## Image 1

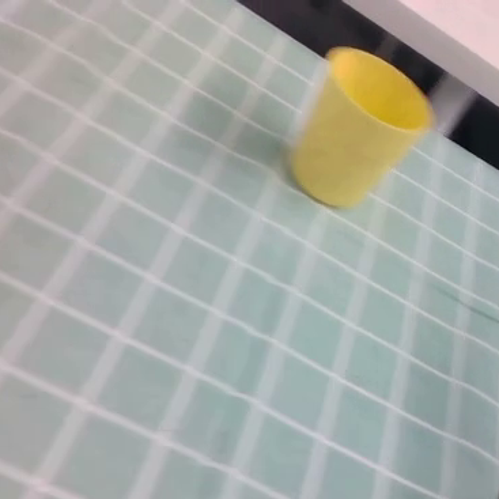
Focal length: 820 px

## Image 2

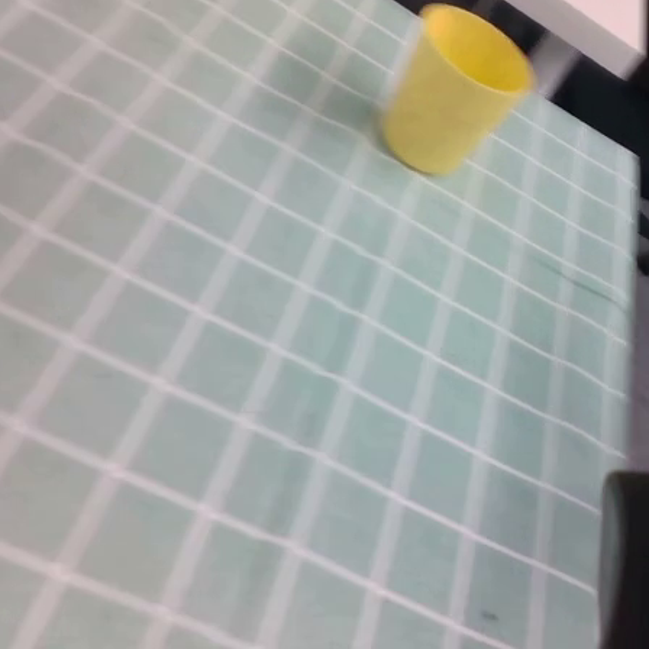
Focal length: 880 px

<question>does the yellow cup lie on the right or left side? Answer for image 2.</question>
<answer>right</answer>
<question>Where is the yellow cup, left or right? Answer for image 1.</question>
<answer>right</answer>
